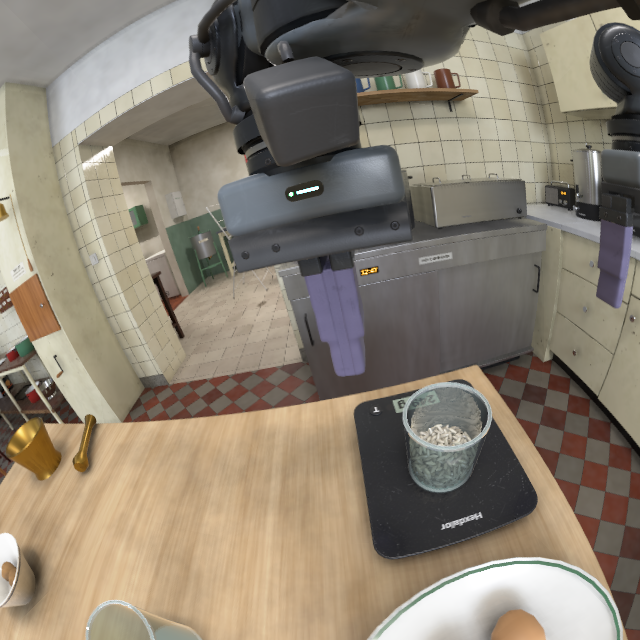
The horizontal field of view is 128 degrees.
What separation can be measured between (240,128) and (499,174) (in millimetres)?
2042

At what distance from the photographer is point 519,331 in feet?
4.430

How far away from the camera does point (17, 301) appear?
49.99 inches

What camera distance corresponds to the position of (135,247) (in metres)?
2.008

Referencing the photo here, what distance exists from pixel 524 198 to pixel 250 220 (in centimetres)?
159.8

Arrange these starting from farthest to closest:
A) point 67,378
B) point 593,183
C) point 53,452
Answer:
point 67,378 > point 593,183 > point 53,452

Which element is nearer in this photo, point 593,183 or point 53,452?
point 53,452

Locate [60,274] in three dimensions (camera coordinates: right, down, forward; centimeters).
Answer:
(-184.0, -32.3, 141.7)

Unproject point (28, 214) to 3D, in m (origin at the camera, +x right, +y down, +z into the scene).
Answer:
(-1.947, -0.705, 1.094)

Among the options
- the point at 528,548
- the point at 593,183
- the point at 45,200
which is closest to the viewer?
the point at 528,548

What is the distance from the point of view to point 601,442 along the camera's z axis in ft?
2.608

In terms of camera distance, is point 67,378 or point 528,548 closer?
point 528,548

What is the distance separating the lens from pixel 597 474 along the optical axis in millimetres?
686

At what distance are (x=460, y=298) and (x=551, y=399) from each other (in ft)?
2.605

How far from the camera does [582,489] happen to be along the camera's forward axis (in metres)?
0.676

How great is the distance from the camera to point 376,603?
0.158 meters

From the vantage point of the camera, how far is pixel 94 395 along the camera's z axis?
1662mm

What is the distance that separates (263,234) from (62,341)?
223.4 centimetres

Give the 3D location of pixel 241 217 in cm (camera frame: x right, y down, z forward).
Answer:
(-4.0, -5.3, 13.6)

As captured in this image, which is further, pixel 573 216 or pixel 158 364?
pixel 158 364

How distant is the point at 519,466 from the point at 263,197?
0.332 m

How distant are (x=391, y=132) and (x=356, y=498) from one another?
1757 millimetres

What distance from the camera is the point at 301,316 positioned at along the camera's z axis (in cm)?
125.3
